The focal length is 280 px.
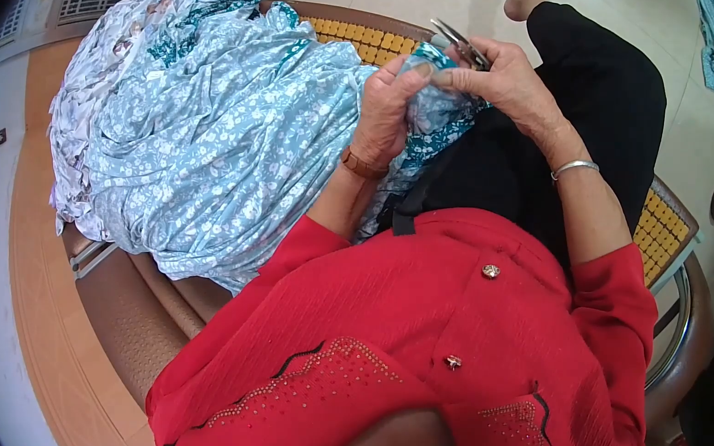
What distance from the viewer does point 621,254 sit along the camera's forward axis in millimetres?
166

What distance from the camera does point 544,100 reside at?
175mm

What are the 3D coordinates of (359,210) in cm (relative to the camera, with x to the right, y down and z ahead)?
(0.3, -1.4, 31.9)

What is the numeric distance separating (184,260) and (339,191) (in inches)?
9.28

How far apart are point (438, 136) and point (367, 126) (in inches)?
4.17

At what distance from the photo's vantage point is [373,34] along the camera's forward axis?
15.72 inches

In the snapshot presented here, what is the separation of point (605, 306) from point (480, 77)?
0.23 meters

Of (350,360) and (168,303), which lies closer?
(350,360)

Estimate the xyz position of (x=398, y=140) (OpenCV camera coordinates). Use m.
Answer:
(0.041, -0.083, 0.274)

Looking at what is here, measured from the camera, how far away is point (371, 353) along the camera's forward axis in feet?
0.46

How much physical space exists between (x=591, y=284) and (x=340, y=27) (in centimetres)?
53.5

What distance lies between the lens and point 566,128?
17.4cm

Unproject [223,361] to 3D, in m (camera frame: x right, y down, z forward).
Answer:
(-0.077, 0.076, 0.133)

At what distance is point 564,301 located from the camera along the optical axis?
216mm

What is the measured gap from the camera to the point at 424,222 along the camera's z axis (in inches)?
11.57

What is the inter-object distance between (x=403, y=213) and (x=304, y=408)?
0.24 metres

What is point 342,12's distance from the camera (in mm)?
415

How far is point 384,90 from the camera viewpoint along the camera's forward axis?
229mm

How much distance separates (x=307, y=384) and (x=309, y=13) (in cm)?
59.3
